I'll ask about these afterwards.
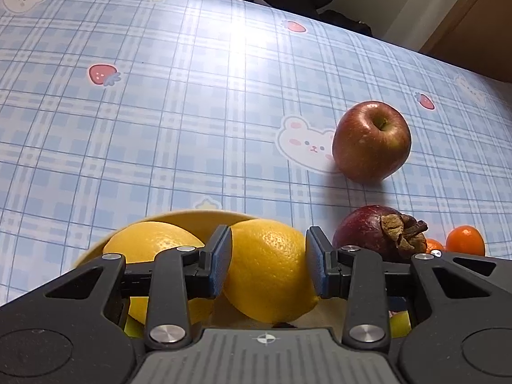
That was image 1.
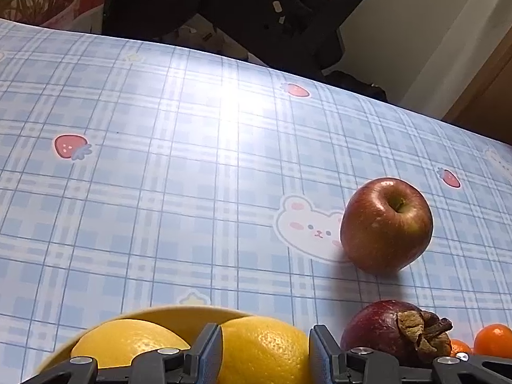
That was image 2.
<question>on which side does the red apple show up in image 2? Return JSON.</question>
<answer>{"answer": "right"}</answer>
